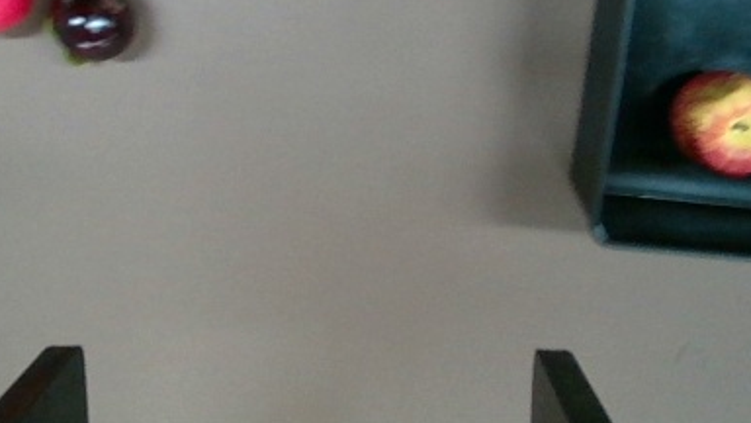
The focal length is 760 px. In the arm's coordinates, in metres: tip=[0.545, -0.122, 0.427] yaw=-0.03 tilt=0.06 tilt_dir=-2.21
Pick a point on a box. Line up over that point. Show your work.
Box: pixel (615, 85)
Spot straight below the gripper: (363, 106)
Error right in the picture ~ 0.163 m
Error up in the picture ~ 0.026 m
Picture right, in the arm's axes = (cos(yaw), sin(yaw)) = (cos(-0.03), sin(-0.03)) = (1.000, -0.030)
Picture up, in the arm's axes = (-sin(yaw), cos(yaw)) = (0.030, 1.000)
Move = error right * picture right + error up * picture up = 0.163 * (1.000, -0.030) + 0.026 * (0.030, 1.000) = (0.164, 0.021) m
Goal = tip + move = (0.545, -0.122) + (0.164, 0.021) = (0.709, -0.101) m
Length of the move = sqrt(0.164**2 + 0.021**2) = 0.165 m
Already lined up (within 0.02 m)? 0.165 >= 0.02, so no
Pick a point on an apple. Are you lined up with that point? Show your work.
Apple: pixel (732, 124)
Spot straight below the gripper: (363, 106)
Error right in the picture ~ 0.255 m
Error up in the picture ~ -0.006 m
Picture right, in the arm's axes = (cos(yaw), sin(yaw)) = (cos(-0.03), sin(-0.03)) = (1.000, -0.030)
Picture up, in the arm's axes = (-sin(yaw), cos(yaw)) = (0.030, 1.000)
Move = error right * picture right + error up * picture up = 0.255 * (1.000, -0.030) + (-0.006) * (0.030, 1.000) = (0.255, -0.014) m
Goal = tip + move = (0.545, -0.122) + (0.255, -0.014) = (0.800, -0.136) m
Length of the move = sqrt(0.255**2 + (-0.014)**2) = 0.255 m
Lined up (within 0.02 m)? 0.255 >= 0.02, so no
